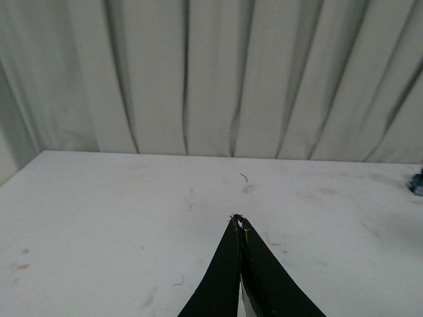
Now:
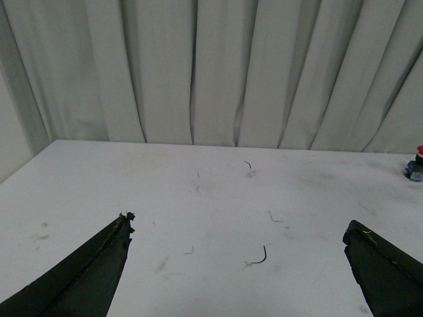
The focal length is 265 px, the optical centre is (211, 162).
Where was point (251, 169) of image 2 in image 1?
[247, 183]
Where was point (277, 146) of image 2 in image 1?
[275, 157]
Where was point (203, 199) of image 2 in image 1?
[196, 219]
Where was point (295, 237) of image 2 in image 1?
[293, 263]
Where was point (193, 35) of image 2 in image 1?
[185, 43]
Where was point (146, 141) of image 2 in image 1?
[138, 152]
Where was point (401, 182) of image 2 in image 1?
[405, 197]
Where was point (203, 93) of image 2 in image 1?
[196, 103]
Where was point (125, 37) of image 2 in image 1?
[112, 45]
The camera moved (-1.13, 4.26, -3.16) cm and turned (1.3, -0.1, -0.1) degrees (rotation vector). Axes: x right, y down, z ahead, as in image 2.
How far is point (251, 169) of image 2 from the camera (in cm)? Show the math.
Same point in image 1: (247, 183)
Lens distortion: small
Corrected for the turn = (247, 183) rotated by (-1.3, 0.1, 0.1) degrees = (248, 189)
Disparity in y = 189 - 169 = 20 px
Pixels from centre = 189 - 162 = 27 px
Depth = (focal length * move down - pixels from centre * move ahead) / disparity = (265 * 4.26 - 27 * (-3.16)) / 20 = (1128.9 - (-85.32)) / 20 = 1214.22 / 20 = 60.7 cm
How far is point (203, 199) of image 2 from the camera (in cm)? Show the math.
Same point in image 1: (196, 219)
Lens distortion: small
Corrected for the turn = (196, 219) rotated by (-1.3, 0.1, 0.1) degrees = (196, 225)
Disparity in y = 225 - 199 = 26 px
Pixels from centre = 225 - 162 = 63 px
Depth = (focal length * move down - pixels from centre * move ahead) / disparity = (265 * 4.26 - 63 * (-3.16)) / 26 = (1128.9 - (-199.08)) / 26 = 1327.98 / 26 = 51.1 cm
